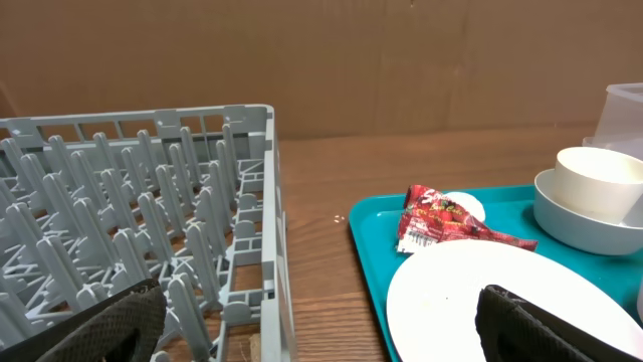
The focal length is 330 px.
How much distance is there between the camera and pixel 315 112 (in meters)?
0.596

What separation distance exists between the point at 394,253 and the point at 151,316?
0.286 meters

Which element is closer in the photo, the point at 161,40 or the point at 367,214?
the point at 367,214

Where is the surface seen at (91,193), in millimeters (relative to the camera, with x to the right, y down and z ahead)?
(-270, 13, 380)

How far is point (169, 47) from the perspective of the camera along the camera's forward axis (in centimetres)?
51.8

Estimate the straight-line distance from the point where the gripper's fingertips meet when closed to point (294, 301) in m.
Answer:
0.217

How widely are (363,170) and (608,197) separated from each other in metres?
0.292

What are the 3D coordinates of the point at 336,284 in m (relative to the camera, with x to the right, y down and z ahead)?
(0.013, 0.097, 0.313)

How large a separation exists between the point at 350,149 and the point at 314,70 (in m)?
0.147

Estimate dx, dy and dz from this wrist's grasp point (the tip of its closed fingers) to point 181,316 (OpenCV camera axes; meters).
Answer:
(-0.090, 0.053, 0.114)

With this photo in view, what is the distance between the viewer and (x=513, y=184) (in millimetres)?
464

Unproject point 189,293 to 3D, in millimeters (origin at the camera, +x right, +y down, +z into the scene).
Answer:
(-85, 71, 207)

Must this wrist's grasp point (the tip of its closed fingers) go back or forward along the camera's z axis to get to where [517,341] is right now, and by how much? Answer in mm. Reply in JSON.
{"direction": "back", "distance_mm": 18}

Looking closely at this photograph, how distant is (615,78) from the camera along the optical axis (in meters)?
0.629

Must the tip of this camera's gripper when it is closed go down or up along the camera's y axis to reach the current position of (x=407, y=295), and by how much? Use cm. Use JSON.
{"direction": "down", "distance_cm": 6.2}

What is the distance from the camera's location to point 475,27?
548mm

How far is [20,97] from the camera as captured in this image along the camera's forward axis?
1.762 ft

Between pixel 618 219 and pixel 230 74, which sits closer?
pixel 618 219

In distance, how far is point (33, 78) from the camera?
0.524 meters

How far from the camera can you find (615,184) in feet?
0.952

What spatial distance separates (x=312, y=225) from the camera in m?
0.391

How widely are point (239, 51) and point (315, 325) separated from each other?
1.441ft

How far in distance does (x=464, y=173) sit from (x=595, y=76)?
15.15 inches

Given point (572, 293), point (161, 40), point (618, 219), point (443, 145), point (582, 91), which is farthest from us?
point (582, 91)

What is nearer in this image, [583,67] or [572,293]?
[572,293]

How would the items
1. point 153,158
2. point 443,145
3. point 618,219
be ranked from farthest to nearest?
point 443,145
point 153,158
point 618,219

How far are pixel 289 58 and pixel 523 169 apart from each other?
41.2cm
